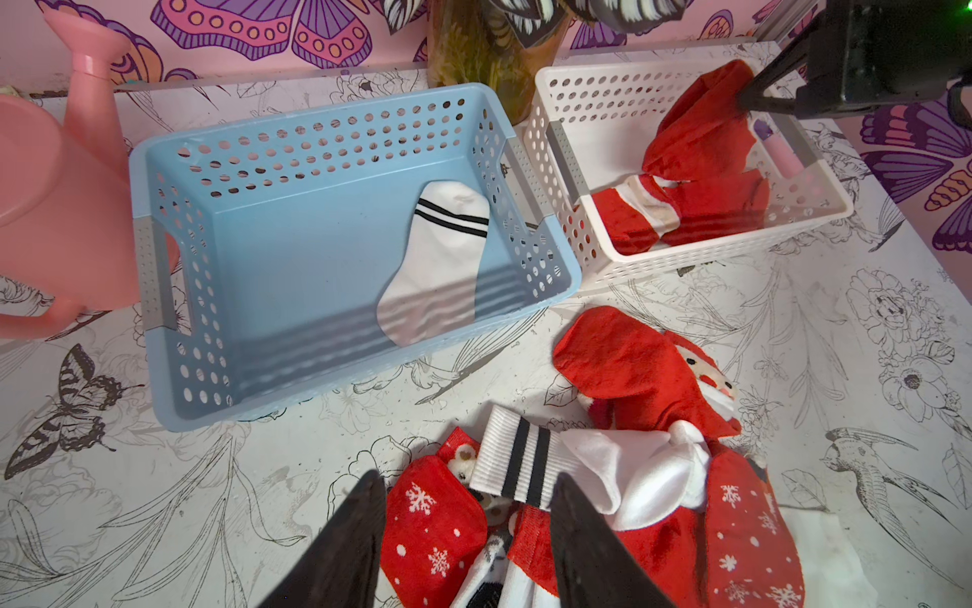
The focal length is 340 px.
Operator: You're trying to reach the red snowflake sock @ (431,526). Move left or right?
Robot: Left.
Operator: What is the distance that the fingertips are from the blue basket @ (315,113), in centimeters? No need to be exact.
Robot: Approximately 30 cm.
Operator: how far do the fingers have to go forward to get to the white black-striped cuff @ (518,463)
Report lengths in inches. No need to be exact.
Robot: Approximately 5 in.
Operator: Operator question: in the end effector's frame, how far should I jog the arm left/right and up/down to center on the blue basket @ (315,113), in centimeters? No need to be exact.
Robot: Left 13 cm, then up 9 cm.
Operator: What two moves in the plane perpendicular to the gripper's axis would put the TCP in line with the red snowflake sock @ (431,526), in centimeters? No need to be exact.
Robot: Left 3 cm, then down 16 cm.
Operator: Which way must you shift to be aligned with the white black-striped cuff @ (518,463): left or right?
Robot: Right.
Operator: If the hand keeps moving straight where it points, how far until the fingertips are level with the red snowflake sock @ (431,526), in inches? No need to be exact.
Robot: Approximately 4 in.
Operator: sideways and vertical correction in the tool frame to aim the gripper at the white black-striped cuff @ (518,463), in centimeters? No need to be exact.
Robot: Right 4 cm, then down 14 cm.
